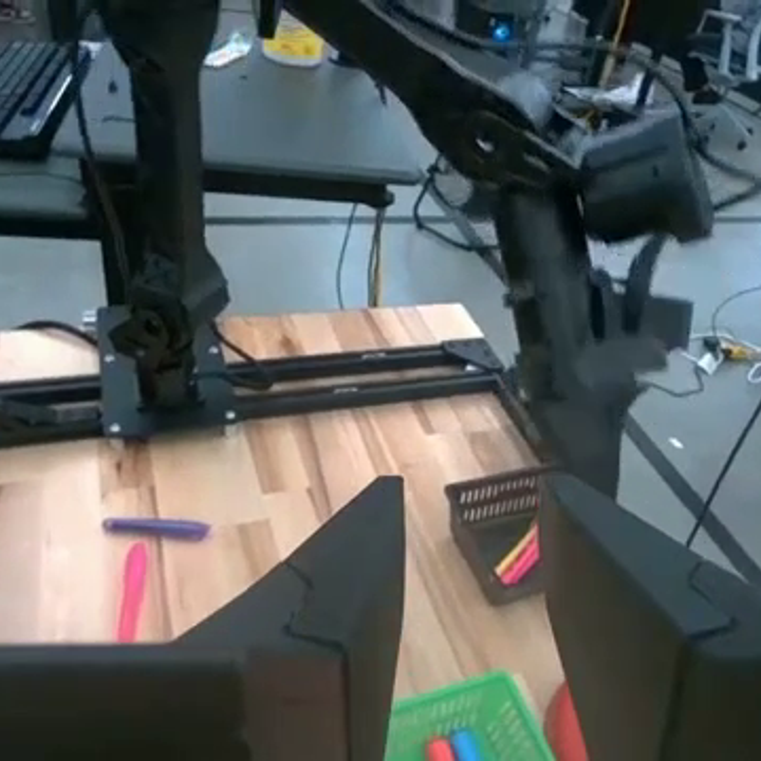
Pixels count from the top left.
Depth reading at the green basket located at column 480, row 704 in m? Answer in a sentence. I'd estimate 0.486 metres.
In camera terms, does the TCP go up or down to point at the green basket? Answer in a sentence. Shift down.
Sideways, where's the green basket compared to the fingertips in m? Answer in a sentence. I'd say 0.039 metres to the right.
